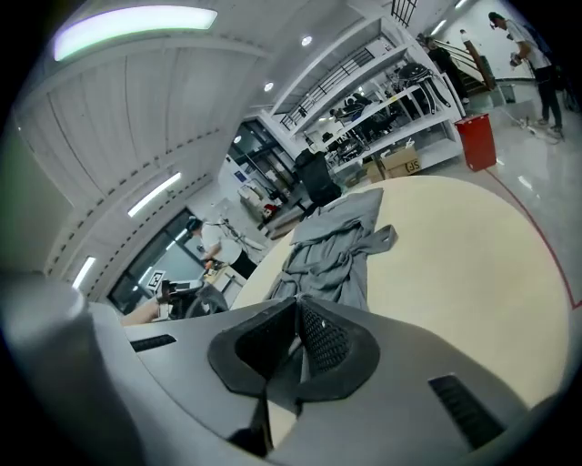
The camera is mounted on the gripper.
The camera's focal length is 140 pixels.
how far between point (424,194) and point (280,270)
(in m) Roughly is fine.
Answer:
roughly 0.57 m
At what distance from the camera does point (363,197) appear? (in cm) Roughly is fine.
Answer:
roughly 46 cm
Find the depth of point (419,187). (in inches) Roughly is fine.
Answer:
roughly 13 in
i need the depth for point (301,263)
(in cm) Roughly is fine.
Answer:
roughly 46 cm
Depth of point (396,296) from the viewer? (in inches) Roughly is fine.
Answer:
roughly 8 in
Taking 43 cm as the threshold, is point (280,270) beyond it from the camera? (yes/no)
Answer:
yes
